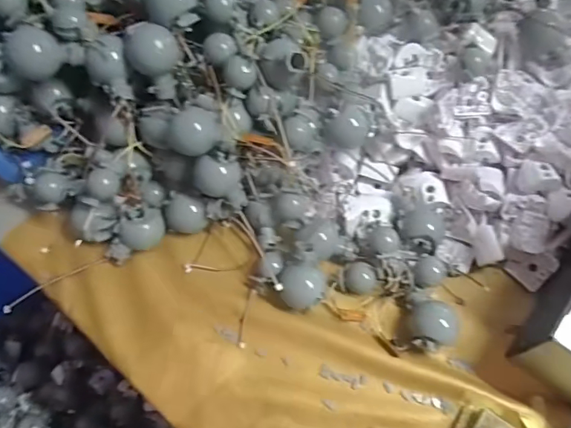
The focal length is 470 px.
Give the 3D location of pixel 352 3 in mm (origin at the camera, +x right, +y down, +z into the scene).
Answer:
(56, -177, 397)

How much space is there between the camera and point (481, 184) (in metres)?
0.382

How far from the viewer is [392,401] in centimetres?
35.3

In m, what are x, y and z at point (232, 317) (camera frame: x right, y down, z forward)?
(-0.042, 0.082, 0.379)

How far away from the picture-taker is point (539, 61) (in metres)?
0.427

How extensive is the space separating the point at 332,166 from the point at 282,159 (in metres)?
0.070

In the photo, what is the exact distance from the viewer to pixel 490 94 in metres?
0.407

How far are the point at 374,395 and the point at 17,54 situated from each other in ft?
1.197

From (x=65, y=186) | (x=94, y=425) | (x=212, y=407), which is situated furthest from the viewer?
(x=94, y=425)

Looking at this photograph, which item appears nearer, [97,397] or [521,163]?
[521,163]

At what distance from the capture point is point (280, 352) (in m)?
0.369

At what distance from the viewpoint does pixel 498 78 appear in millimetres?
405

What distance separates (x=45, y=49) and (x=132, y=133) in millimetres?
85

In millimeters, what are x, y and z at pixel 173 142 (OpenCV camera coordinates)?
(-86, -55, 366)

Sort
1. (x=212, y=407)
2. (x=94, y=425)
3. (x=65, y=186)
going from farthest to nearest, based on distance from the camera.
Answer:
1. (x=94, y=425)
2. (x=65, y=186)
3. (x=212, y=407)

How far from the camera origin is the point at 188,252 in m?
0.405

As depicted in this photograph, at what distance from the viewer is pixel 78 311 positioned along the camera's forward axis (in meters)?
0.391

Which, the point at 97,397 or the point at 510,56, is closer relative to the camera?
the point at 510,56

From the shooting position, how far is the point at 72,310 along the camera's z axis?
1.283ft

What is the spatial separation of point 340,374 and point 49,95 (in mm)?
322

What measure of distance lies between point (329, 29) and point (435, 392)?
1.011ft

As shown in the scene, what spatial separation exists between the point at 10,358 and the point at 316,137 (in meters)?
0.606
